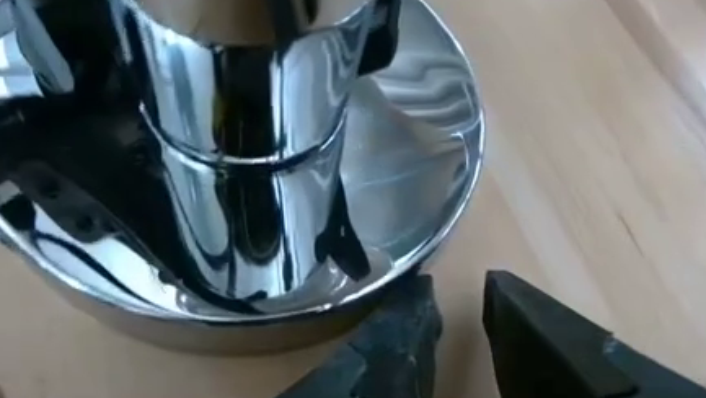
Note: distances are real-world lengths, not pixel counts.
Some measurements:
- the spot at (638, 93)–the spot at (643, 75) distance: 8 millimetres
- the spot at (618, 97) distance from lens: 144 millimetres
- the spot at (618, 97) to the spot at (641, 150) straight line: 18 millimetres
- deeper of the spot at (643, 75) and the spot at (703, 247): the spot at (643, 75)
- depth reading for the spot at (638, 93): 145 millimetres
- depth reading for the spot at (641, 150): 136 millimetres
